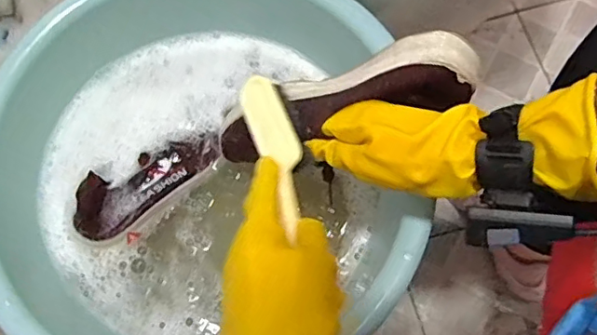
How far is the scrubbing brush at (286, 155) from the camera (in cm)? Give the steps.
Opposite edges: (243, 85), (296, 236)
Real span parallel to the image plane ≈ 12.6 cm
Span in the image = √((296 − 243)² + (236 − 85)²) = 160 px
Focal length ≈ 540 px
Depth = focal length × real span ÷ span in the image = 540 × 12.6 ÷ 160 = 42.5 cm
